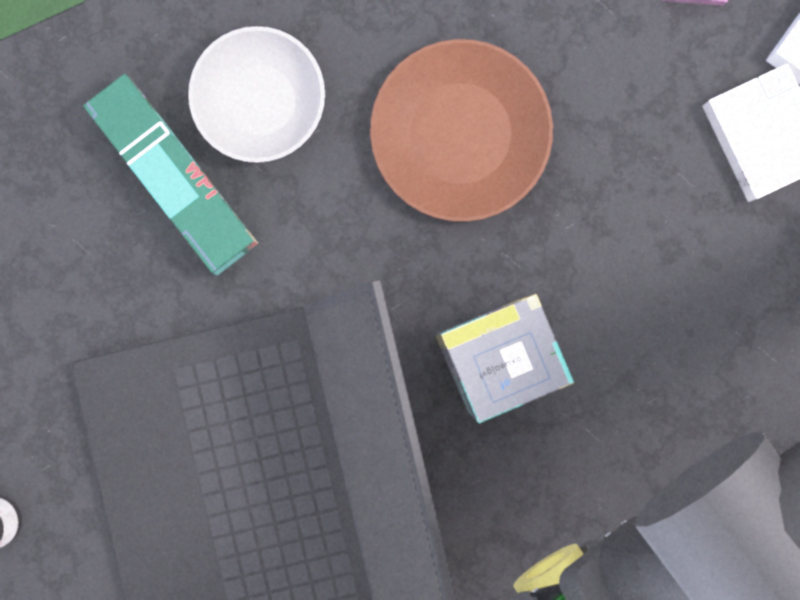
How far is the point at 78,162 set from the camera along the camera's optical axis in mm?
1271

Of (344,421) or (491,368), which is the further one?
(344,421)

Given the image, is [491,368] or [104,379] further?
[104,379]

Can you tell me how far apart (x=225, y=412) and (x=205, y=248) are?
0.145 meters

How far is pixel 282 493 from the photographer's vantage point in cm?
125.0

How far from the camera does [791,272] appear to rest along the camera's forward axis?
1.267m

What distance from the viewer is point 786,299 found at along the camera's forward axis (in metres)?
1.267

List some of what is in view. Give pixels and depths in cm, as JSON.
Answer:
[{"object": "box", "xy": [504, 358], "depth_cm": 107.2}, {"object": "plate", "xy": [461, 130], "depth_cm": 126.7}]

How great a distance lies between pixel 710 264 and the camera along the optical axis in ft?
4.159

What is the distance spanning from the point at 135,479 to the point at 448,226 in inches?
13.87

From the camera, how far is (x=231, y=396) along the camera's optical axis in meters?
1.252

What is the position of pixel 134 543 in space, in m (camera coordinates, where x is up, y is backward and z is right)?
(-0.212, -1.250, -0.231)

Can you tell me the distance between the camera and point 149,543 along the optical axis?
1.250 m

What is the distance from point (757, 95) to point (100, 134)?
1.888 ft

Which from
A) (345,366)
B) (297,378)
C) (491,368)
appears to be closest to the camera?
(491,368)

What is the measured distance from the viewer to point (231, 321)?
1267 millimetres

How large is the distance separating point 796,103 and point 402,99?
341 mm

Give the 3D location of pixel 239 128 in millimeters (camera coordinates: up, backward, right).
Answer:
(151, -1267, -142)
